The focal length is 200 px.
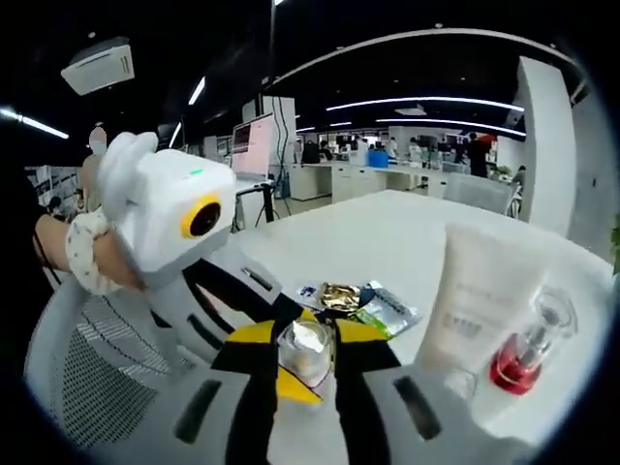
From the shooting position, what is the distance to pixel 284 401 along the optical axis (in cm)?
15.2

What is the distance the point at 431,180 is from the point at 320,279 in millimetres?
2263

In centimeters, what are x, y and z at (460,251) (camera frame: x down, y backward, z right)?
(0.9, -7.4, 7.1)

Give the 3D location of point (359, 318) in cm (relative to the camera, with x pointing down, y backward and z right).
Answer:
(12.1, -26.0, 7.4)

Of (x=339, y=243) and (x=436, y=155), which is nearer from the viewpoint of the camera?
(x=339, y=243)

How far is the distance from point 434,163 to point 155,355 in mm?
4886

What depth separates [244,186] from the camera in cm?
61.9

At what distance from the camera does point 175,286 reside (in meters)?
0.104

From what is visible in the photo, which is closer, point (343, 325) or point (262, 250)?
point (343, 325)

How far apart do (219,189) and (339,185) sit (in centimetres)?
308.6

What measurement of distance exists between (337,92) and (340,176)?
2.763 meters

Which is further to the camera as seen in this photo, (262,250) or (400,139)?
(400,139)

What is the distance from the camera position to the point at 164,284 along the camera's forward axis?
0.098m

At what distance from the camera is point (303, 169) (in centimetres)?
365.9

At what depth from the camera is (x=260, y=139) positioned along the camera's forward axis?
2.151 ft

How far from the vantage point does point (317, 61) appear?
8.340 ft

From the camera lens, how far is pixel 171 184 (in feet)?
0.248

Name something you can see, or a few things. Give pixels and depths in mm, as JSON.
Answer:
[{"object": "jar", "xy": [305, 351], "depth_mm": 97}]
